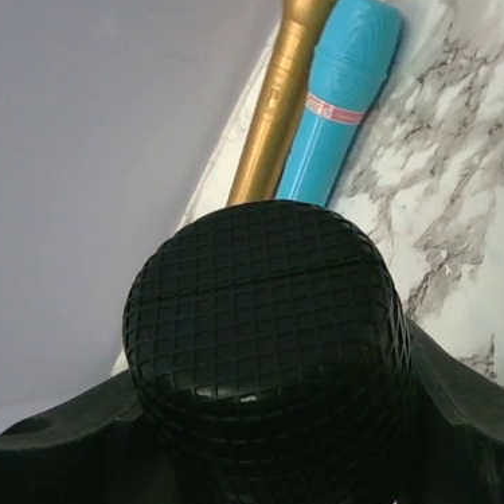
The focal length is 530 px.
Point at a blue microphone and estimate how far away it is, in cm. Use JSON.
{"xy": [356, 47], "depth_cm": 29.6}
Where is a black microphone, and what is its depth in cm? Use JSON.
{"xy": [266, 336], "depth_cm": 8.0}
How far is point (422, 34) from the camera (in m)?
0.306
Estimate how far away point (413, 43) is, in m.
0.311
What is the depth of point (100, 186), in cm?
46.1
